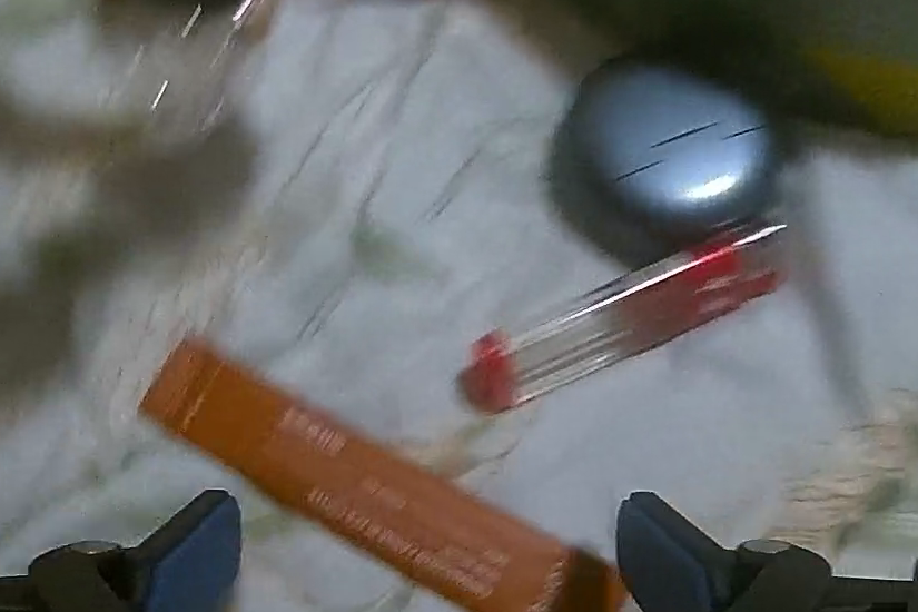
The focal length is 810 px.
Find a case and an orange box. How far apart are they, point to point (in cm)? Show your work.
Case: at (672, 150), depth ≈ 16.6 cm
Orange box: at (371, 505), depth ≈ 15.8 cm
Offset across the image ≈ 9.9 cm
Depth offset = 16.6 - 15.8 = 0.8 cm
Total distance = √(offset across the image² + depth offset²) = √(9.9² + 0.8²) = 9.9 cm
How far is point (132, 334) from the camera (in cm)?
15.7
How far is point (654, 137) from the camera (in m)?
0.17
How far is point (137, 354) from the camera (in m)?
0.16
